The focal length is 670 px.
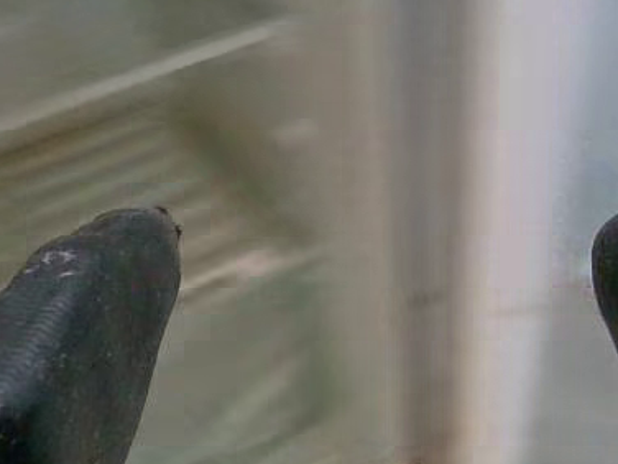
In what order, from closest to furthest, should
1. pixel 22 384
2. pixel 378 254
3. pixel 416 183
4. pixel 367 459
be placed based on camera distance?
pixel 22 384 < pixel 416 183 < pixel 378 254 < pixel 367 459

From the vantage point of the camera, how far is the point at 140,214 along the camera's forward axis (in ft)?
0.311

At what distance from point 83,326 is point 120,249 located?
1.6 cm

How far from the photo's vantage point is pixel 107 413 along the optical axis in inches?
3.02

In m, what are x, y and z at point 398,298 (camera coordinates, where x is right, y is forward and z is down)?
(0.055, 0.405, 0.040)

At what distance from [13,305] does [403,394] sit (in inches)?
16.83

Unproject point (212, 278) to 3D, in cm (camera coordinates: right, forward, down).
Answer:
(-7.1, 49.7, 3.4)

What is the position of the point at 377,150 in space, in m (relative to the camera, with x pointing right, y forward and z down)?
(0.036, 0.344, -0.043)

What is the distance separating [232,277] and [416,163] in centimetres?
22.7

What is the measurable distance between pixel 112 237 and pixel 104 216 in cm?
1.1

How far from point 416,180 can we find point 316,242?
14.8 centimetres

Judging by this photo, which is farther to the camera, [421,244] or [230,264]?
[230,264]

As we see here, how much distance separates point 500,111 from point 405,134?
0.285 feet

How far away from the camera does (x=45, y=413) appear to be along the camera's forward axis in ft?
0.205

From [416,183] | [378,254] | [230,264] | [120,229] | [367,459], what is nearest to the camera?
[120,229]

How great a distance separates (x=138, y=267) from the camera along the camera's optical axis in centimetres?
8.6

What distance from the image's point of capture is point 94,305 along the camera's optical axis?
71mm

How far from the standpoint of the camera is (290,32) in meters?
0.359

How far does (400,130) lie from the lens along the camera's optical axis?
0.314m

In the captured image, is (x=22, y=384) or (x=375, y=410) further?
(x=375, y=410)

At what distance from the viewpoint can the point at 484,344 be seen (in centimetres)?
29.3

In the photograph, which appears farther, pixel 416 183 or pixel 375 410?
pixel 375 410

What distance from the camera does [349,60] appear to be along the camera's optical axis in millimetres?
326
